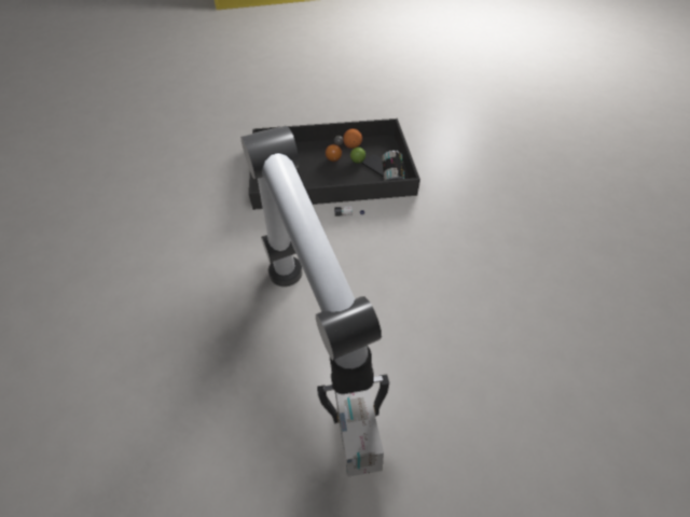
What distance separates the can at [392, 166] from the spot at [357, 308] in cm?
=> Just about 88.2cm.
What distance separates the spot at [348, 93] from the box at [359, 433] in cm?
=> Just about 161.7cm.
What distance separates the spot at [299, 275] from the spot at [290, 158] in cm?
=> Just about 50.9cm.
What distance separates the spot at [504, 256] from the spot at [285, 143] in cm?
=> Just about 83.8cm.
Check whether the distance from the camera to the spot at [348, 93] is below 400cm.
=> Yes.
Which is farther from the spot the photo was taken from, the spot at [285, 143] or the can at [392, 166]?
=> The can at [392, 166] lies farther out.
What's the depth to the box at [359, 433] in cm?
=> About 72.6cm from the camera.
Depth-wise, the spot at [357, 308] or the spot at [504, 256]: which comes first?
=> the spot at [357, 308]
